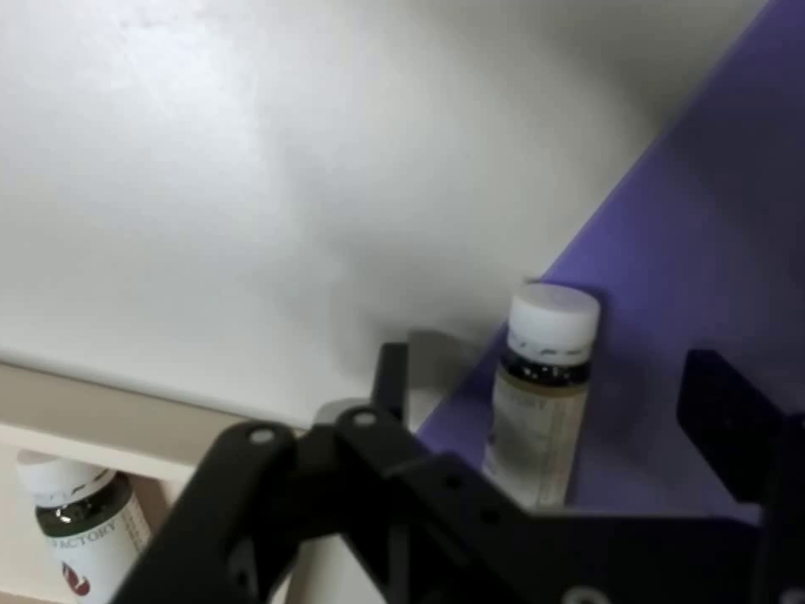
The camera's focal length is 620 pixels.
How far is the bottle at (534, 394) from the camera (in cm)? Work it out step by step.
Physical size ≈ 2.3 cm
Endpoints: (493, 387), (584, 404)
Apparent size = √((584 - 493)² + (404 - 387)²) = 93 px
Depth = focal length × physical size / apparent size = 620 × 2.3 / 93 = 15.3 cm
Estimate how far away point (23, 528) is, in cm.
19.3
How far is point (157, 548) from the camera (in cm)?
8.5
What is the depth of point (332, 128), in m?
0.151
